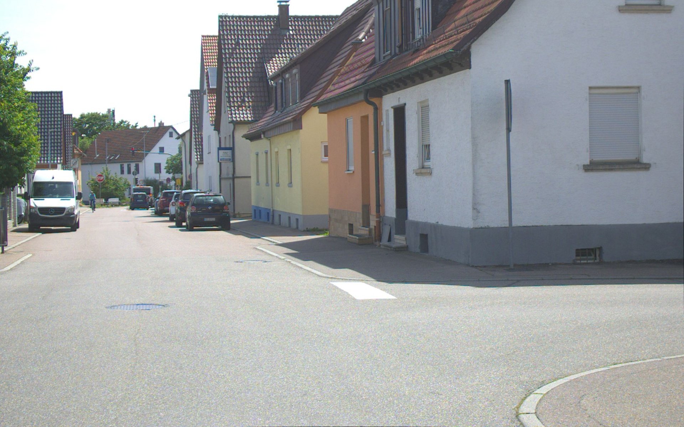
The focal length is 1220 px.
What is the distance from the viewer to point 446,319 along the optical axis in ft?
45.4

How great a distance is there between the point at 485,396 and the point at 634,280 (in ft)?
34.3

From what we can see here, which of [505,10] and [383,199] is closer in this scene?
[505,10]

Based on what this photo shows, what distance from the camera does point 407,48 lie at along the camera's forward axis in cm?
2887

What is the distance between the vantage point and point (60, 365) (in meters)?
10.5

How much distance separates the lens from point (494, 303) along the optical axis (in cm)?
1529

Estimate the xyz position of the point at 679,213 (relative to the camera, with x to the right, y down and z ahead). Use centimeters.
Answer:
(612, 8, 2198)

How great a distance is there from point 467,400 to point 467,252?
43.9 feet

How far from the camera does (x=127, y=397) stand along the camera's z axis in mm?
8867

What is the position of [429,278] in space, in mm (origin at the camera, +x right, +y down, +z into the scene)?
(1447, 1123, 19765)

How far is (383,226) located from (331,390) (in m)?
20.2

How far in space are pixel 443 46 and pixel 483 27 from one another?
2.75m

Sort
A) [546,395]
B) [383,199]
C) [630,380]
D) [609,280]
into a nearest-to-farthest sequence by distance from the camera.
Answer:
[546,395] → [630,380] → [609,280] → [383,199]

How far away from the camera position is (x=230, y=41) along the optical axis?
227 ft

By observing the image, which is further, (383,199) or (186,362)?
(383,199)

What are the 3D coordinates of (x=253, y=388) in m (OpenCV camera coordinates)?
(-0.67, 1.39, 9.55)

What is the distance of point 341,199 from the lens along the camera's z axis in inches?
1633

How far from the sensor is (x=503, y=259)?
2139 centimetres

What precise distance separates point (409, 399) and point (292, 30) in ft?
198

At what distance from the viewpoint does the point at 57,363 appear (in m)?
10.7

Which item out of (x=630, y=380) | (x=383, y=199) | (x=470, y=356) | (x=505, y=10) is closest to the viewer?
(x=630, y=380)

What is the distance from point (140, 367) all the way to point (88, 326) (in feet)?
10.6

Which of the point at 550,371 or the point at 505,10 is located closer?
the point at 550,371
